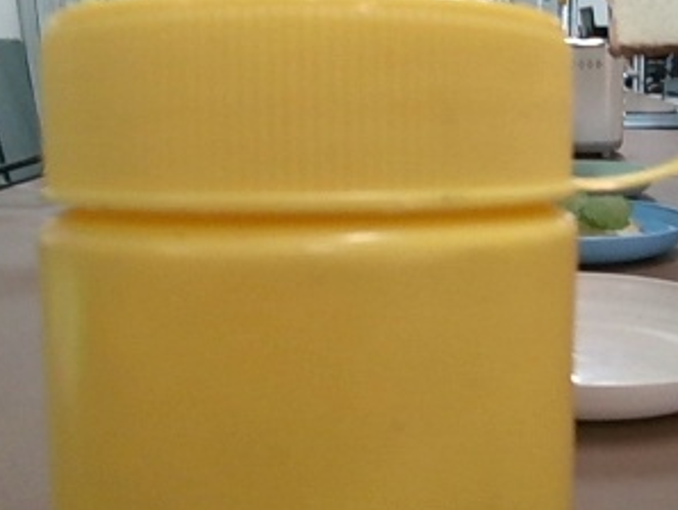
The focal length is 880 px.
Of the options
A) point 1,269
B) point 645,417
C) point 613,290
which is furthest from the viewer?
point 1,269

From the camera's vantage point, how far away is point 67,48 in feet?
0.303

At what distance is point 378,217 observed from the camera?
0.086m

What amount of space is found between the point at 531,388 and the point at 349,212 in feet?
0.093

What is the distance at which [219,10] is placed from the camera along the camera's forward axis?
0.084 metres

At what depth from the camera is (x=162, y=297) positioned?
0.283 ft

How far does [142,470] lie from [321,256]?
2.9cm

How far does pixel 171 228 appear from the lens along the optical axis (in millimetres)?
87

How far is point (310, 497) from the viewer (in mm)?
85

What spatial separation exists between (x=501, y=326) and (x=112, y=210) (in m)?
0.041

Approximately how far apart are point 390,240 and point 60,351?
39mm

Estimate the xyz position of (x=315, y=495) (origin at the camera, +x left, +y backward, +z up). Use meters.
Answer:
(0.002, -0.085, -0.023)

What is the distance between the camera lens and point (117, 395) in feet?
0.297

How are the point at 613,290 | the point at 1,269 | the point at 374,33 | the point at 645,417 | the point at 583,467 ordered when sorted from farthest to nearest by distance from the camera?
1. the point at 1,269
2. the point at 613,290
3. the point at 645,417
4. the point at 583,467
5. the point at 374,33

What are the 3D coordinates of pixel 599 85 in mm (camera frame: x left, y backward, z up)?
(-408, -1347, 265)

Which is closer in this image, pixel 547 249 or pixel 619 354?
pixel 547 249

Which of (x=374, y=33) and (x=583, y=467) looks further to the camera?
(x=583, y=467)

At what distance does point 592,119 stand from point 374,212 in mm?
1357

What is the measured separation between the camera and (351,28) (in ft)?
0.273

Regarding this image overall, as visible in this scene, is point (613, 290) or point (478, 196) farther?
point (613, 290)

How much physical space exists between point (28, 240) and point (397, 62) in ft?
2.693

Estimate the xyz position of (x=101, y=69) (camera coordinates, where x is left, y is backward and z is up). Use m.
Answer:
(0.023, -0.089, 0.018)

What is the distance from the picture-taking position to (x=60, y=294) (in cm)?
9.6
